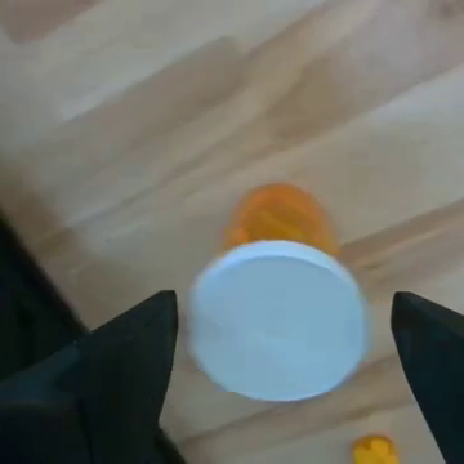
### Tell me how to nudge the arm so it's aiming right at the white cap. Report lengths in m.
Left: 0.003 m and down: 0.002 m

